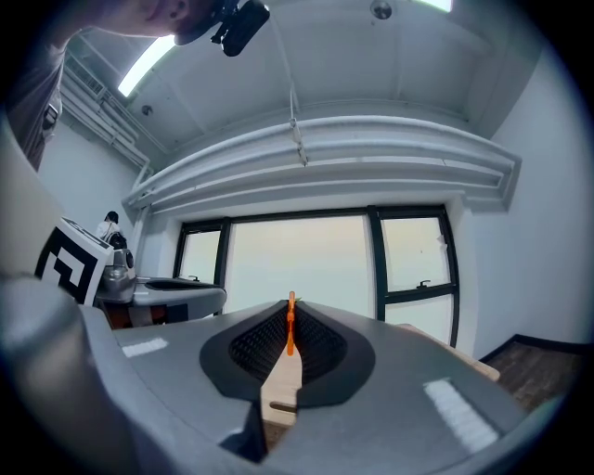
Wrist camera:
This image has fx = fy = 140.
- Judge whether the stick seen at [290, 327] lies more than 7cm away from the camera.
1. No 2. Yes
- 2
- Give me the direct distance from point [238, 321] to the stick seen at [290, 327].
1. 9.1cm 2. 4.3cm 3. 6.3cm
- 2
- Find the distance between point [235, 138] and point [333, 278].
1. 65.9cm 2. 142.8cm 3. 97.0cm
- 2
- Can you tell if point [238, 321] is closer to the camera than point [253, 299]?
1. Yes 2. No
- 1
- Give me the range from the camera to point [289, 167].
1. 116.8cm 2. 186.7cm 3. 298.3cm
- 1
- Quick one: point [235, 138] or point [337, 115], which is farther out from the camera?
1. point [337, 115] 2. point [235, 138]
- 1
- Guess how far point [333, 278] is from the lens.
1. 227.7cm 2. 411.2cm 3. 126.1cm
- 3
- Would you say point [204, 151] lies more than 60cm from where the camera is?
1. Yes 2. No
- 1
